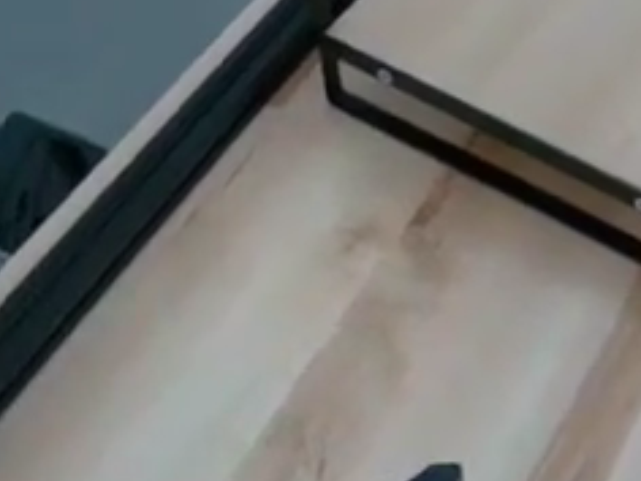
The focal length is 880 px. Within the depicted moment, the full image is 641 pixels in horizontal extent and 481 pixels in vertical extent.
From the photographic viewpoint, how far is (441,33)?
0.403m

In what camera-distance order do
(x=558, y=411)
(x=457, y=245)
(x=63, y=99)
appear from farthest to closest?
(x=63, y=99) > (x=457, y=245) > (x=558, y=411)

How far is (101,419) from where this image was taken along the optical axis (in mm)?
371

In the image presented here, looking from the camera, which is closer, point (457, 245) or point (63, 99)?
point (457, 245)

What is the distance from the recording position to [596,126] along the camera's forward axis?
36.5 centimetres

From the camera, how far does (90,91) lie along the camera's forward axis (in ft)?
5.329

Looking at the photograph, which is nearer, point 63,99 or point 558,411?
point 558,411

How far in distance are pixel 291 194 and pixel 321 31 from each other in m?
0.073

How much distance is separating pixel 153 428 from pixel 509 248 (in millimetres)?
166

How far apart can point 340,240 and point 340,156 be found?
0.154 feet

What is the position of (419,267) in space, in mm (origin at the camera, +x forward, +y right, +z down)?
(390, 44, 12)

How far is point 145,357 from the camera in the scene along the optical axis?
15.12 inches

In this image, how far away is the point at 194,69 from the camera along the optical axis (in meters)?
0.460

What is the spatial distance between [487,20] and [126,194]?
6.93 inches

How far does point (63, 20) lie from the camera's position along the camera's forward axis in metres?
1.720

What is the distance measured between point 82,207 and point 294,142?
9.7 cm

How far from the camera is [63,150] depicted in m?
0.787

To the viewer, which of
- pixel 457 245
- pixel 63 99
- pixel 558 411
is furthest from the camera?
pixel 63 99

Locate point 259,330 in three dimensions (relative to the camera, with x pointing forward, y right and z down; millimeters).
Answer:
(384, -24, 38)

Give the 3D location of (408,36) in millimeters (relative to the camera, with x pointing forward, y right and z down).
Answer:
(404, 41, -90)

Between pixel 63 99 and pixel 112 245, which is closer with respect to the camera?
pixel 112 245

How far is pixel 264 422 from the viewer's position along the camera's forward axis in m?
0.360

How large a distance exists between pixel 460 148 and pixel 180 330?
5.79 inches
